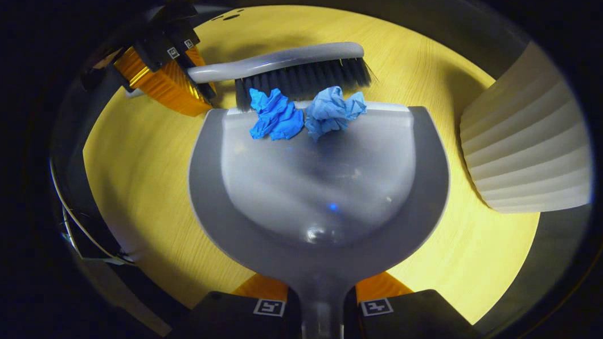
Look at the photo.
The range from the camera to the spot at [356, 290] is 75 mm.
Looking through the camera, the spot at [370, 50] is about 209 mm away.
From the lens, the spot at [335, 121] is about 142 mm away.
The camera sees the spot at [366, 107] at a depth of 147 mm.
The spot at [370, 50] and the spot at [335, 121] are 191 mm apart.
